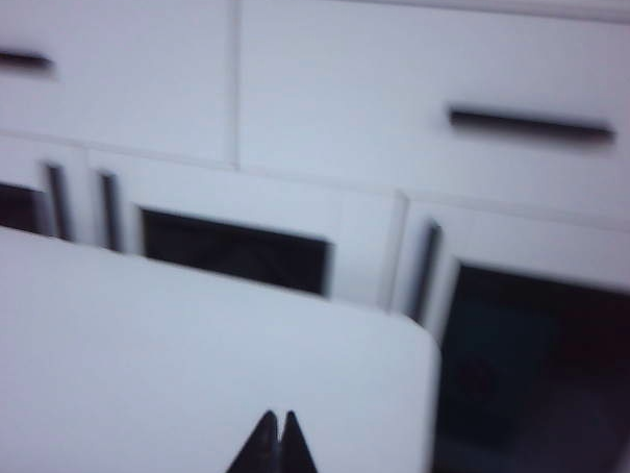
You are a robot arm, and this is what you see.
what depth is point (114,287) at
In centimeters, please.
About 51.8 cm
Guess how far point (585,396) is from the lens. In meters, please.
About 0.582 m
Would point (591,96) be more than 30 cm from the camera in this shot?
Yes
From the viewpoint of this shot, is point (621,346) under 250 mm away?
No
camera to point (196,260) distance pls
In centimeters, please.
About 62.2 cm
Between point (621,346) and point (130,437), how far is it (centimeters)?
About 52.4 cm
